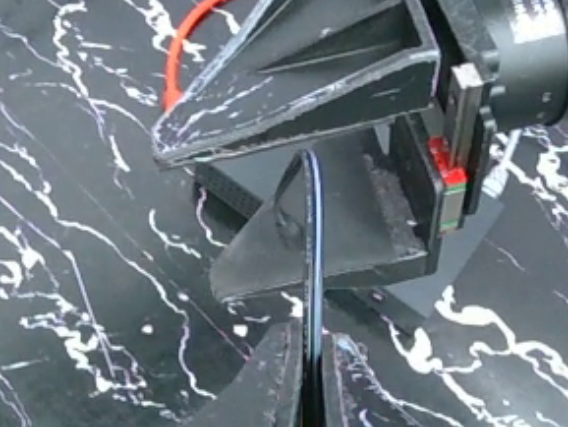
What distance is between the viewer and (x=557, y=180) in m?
0.52

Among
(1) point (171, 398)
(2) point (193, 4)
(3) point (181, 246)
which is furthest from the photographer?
(2) point (193, 4)

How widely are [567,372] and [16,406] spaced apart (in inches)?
11.76

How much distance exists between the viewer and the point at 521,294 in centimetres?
45.7

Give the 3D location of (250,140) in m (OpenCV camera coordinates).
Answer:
(-0.009, -0.019, 0.211)

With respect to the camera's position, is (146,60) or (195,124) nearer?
(195,124)

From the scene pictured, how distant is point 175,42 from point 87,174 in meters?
0.12

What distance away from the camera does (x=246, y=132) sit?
209 mm

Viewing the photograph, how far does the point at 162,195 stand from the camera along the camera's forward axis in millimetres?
449

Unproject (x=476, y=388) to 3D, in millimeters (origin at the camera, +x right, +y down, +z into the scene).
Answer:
(107, 97, 416)

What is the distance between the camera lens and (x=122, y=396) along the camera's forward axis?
0.38 meters

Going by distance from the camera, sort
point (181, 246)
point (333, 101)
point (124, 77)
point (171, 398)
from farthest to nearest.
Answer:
point (124, 77) → point (181, 246) → point (171, 398) → point (333, 101)

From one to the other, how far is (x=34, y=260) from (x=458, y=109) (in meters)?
0.27

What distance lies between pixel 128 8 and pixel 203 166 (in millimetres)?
150

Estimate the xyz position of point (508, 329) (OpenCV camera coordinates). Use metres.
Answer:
(0.132, 0.068, 0.441)

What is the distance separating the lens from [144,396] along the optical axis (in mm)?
381

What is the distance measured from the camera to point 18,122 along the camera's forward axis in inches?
18.07

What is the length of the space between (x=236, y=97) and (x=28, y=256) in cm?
23.7

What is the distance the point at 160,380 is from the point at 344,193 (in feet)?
0.52

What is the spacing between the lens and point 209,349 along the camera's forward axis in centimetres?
40.1

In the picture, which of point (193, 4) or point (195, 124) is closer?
point (195, 124)

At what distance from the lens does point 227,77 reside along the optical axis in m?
0.22

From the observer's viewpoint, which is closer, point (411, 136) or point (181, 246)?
point (411, 136)
